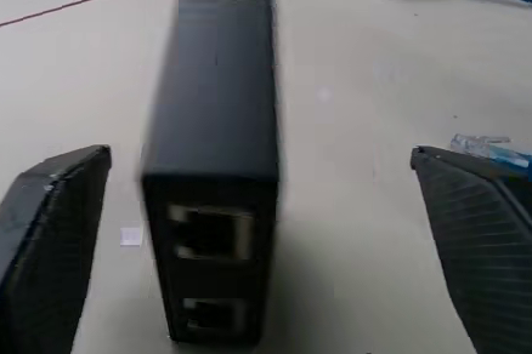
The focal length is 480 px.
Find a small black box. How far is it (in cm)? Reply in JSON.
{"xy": [215, 101], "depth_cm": 8.5}
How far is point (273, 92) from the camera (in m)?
0.088
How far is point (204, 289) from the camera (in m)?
0.093
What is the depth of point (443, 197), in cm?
8.9
